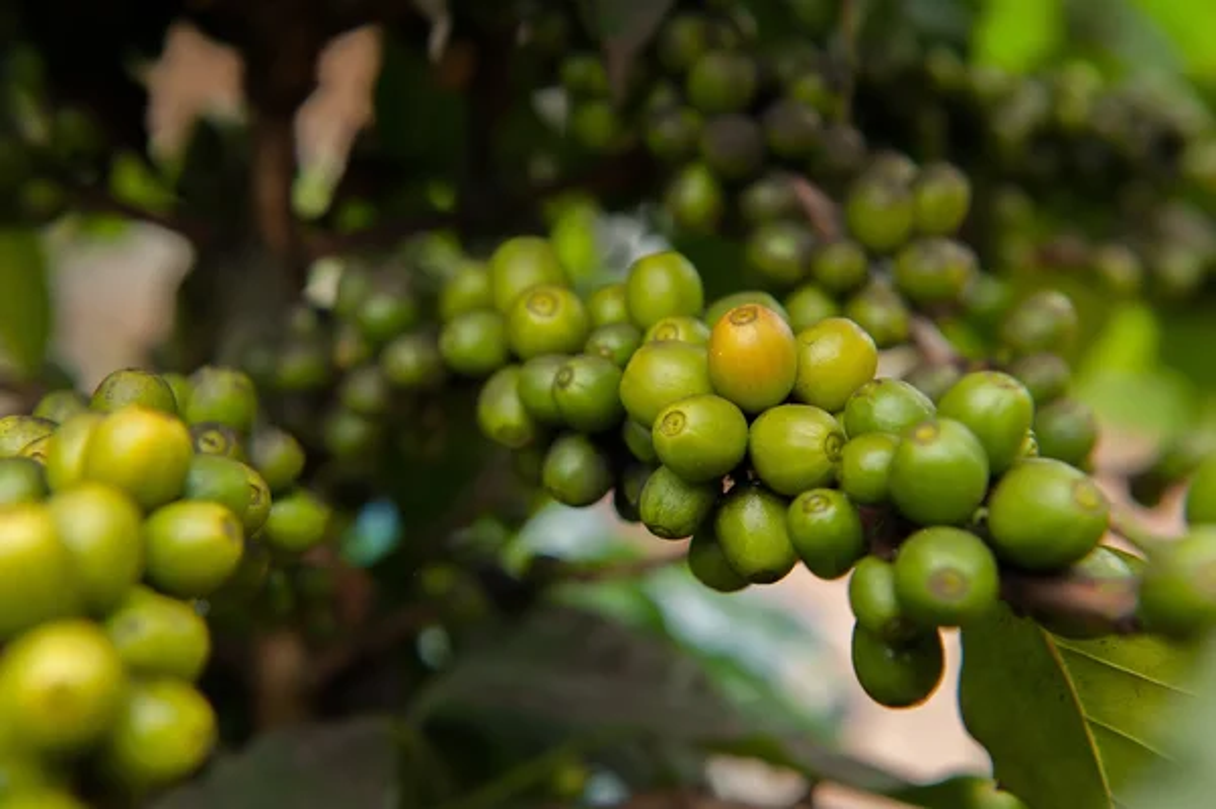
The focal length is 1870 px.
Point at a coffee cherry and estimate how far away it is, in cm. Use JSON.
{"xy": [100, 542], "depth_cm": 19.3}
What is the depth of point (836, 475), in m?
0.224
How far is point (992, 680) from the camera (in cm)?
24.4
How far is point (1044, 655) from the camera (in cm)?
24.3
